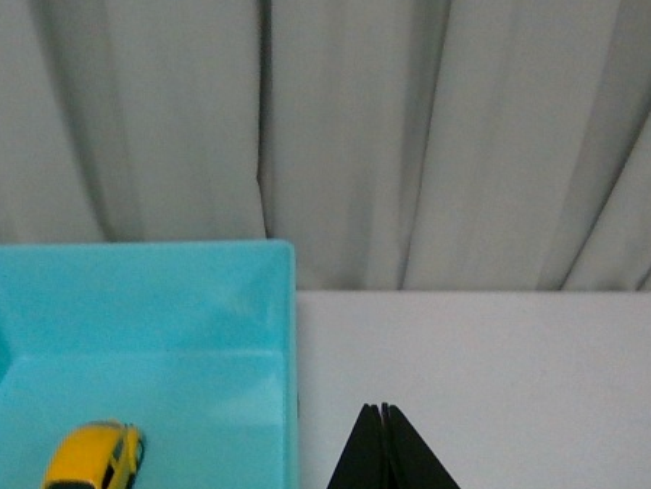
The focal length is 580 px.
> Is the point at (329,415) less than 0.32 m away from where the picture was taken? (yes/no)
no
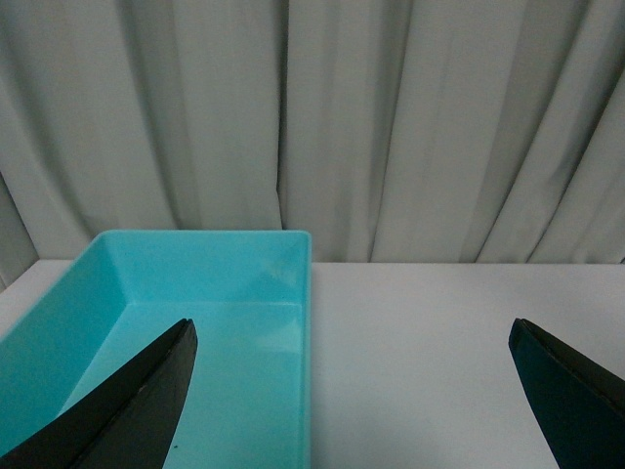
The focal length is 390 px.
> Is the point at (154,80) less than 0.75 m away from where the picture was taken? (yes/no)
yes
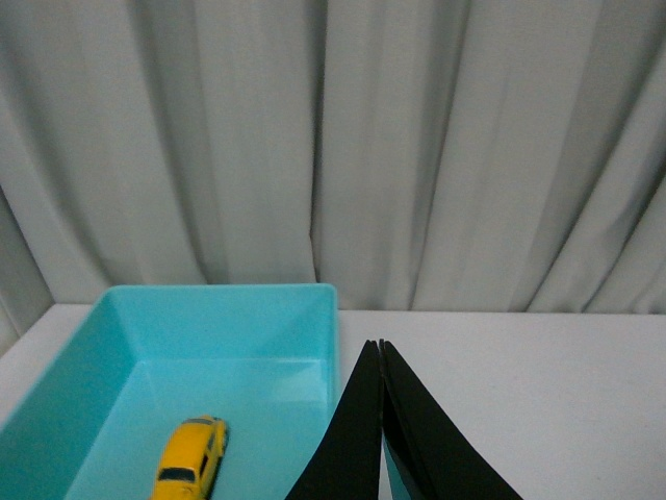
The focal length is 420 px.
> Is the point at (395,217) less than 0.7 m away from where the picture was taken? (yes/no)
yes
